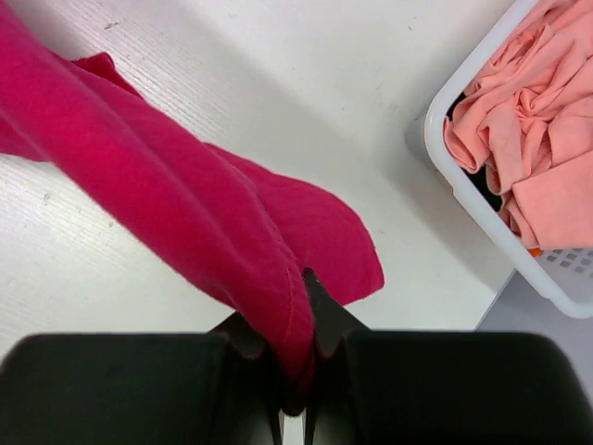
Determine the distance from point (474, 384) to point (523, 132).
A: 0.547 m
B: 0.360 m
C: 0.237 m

B

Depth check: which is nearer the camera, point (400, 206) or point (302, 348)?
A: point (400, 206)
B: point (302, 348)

B

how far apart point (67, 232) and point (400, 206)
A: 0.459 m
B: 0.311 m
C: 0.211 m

B

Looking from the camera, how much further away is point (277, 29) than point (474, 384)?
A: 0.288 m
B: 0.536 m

A

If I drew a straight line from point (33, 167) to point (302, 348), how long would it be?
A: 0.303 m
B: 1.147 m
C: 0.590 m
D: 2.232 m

A

